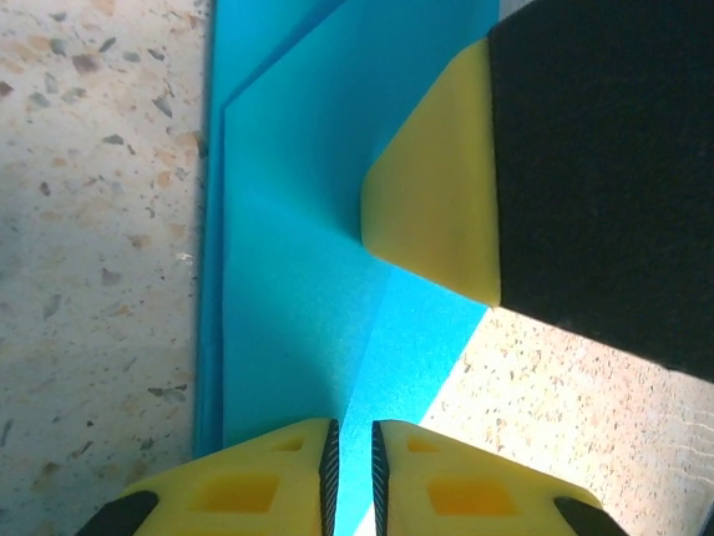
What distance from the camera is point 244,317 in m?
0.093

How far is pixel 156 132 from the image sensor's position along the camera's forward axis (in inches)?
3.15

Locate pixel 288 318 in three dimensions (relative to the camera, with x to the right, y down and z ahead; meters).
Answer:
(-0.014, 0.010, 0.100)

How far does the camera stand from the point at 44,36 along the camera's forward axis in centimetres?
6.8

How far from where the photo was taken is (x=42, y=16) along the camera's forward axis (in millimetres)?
68

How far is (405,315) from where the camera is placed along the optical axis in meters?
0.124

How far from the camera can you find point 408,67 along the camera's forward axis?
11.8 cm

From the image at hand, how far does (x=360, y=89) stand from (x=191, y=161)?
4.4 cm

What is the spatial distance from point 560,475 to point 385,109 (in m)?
0.162

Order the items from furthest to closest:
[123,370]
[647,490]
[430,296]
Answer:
[647,490]
[430,296]
[123,370]

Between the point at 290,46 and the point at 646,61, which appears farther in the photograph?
the point at 290,46

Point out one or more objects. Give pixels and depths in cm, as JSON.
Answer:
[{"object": "table", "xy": [62, 277], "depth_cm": 7.2}, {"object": "part-folded blue paper", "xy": [287, 190], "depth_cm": 9.7}]

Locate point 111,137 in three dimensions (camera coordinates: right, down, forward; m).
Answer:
(-0.039, -0.021, 0.075)

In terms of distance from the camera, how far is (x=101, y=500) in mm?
78

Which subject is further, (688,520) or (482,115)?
(688,520)

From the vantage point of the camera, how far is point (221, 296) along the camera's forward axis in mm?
89

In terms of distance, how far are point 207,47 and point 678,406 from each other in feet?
1.106

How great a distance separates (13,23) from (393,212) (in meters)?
0.064
